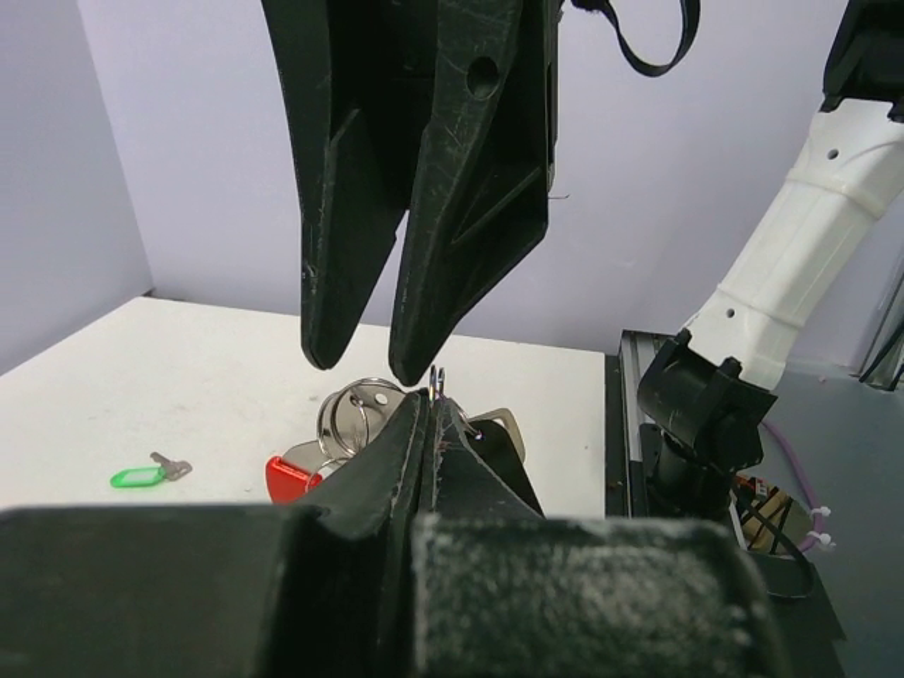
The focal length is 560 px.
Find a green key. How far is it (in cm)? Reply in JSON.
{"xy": [149, 476], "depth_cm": 50.7}
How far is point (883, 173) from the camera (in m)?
0.35
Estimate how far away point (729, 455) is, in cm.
41.5
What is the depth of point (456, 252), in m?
0.16
